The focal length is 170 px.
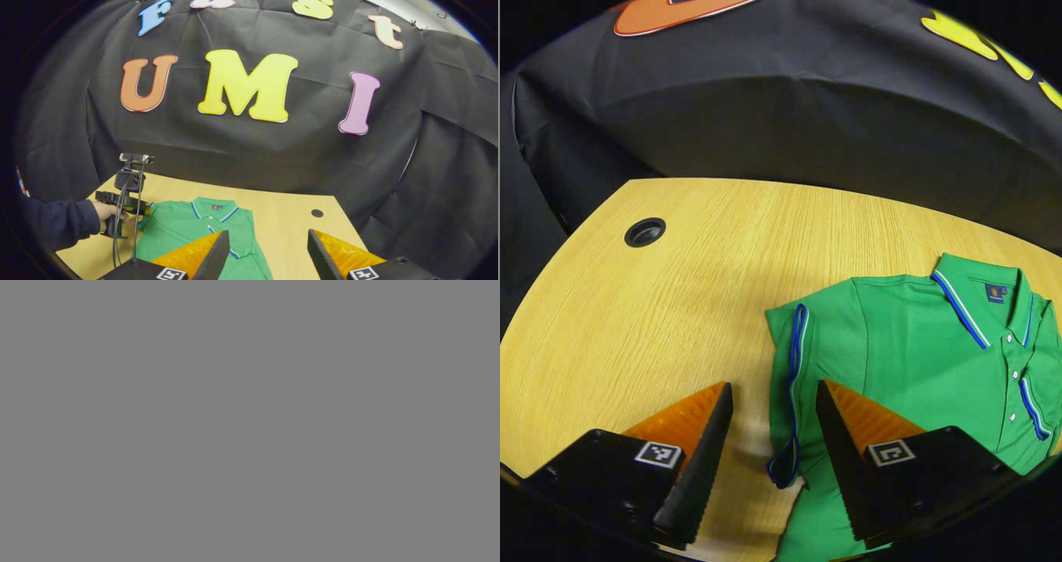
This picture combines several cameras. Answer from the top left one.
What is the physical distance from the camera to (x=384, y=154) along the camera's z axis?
0.627 meters

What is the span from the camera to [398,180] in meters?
0.611

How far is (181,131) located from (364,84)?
2.676 feet

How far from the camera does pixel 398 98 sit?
0.550 meters

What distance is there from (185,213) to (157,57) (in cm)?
76.4

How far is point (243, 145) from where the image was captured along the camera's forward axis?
688 mm

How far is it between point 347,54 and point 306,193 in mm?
770

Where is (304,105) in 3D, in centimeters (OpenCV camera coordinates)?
(21.0, -15.5, 62.8)

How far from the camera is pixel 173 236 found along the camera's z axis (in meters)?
0.411

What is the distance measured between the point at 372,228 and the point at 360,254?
3.285ft

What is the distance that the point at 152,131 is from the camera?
0.695 meters

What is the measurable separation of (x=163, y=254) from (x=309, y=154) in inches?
26.83

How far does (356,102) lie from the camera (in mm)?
592

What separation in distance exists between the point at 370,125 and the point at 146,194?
1041mm

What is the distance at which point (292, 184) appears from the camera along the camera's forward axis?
74.1 centimetres

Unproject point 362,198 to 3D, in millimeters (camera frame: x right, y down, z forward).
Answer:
(608, 342, 712)

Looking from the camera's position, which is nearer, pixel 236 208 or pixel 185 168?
pixel 236 208

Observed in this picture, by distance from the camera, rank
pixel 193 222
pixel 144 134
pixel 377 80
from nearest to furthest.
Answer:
1. pixel 193 222
2. pixel 377 80
3. pixel 144 134

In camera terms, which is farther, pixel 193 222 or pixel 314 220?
pixel 314 220

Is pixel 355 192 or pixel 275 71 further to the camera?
pixel 355 192

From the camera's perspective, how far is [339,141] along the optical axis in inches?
25.47

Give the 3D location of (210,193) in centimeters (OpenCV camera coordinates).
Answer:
(-17.0, 25.9, 69.2)

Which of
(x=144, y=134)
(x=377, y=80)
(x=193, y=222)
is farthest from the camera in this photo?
(x=144, y=134)
